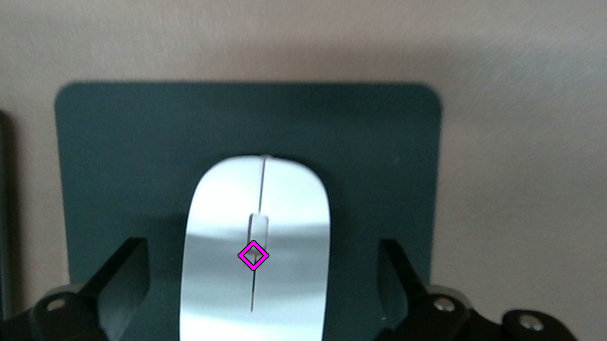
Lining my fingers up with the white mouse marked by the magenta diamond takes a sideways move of 0.3 cm to the left.
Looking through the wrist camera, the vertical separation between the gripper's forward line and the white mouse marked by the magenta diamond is 0.5 cm up.
